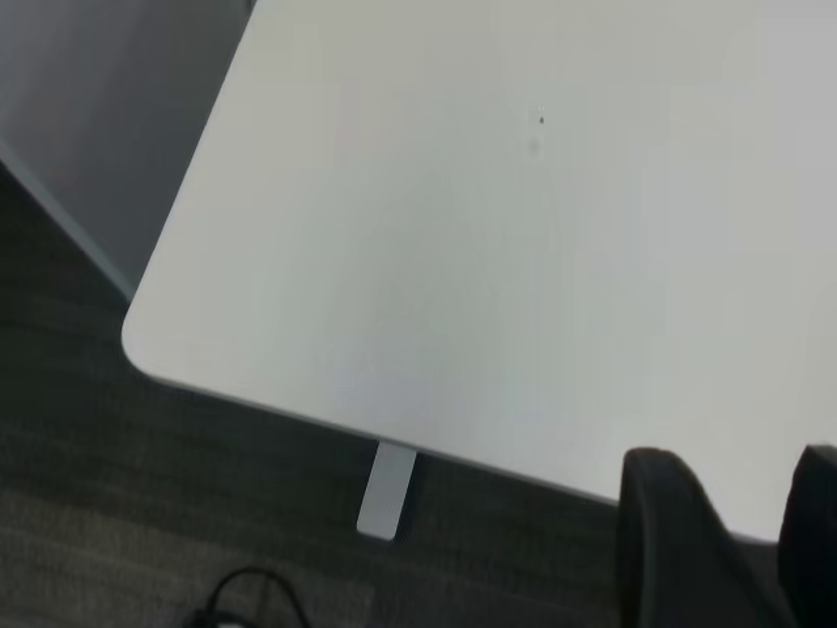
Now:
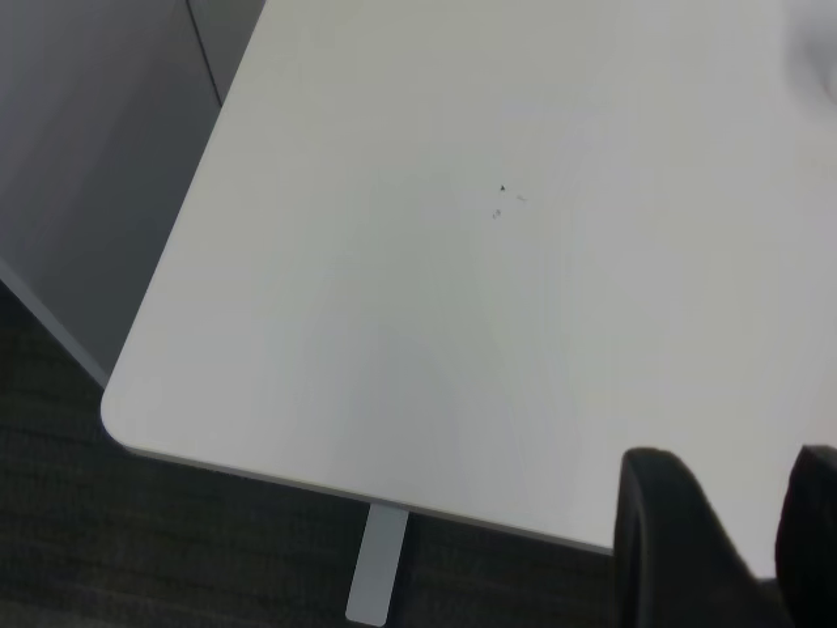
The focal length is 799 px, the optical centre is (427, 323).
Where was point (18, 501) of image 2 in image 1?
[41, 401]
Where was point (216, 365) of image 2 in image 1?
[236, 299]
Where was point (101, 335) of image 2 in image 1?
[121, 247]
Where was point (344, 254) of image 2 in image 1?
[370, 188]
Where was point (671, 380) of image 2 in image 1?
[701, 337]
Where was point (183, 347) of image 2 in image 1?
[204, 278]
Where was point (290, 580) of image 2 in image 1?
[304, 490]
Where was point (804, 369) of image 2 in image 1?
out of view
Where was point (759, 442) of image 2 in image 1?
[786, 406]
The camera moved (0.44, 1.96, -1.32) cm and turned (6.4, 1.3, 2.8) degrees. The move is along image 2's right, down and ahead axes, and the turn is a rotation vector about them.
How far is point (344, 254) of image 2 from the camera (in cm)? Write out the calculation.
Match in image 1: (370, 188)
Lens distortion: small
With the camera's turn undone = (370, 188) rotated by (-6.4, -1.3, -2.8) degrees = (348, 282)
Parallax in y = 282 - 254 = 28 px
Pixels from centre = 282 - 323 = -41 px
Depth = (focal length × move down - pixels from centre × move ahead) / parallax = (799 × 1.96 - (-41) × (-1.32)) / 28 = (1566.04 - 54.12) / 28 = 1511.92 / 28 = 54.0 cm
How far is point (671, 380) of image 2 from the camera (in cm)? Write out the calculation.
Match in image 1: (701, 337)
Lens distortion: small
With the camera's turn undone = (701, 337) rotated by (-6.4, -1.3, -2.8) degrees = (685, 413)
Parallax in y = 413 - 380 = 33 px
Pixels from centre = 413 - 323 = 90 px
Depth = (focal length × move down - pixels from centre × move ahead) / parallax = (799 × 1.96 - 90 × (-1.32)) / 33 = (1566.04 - (-118.8)) / 33 = 1684.84 / 33 = 51.1 cm
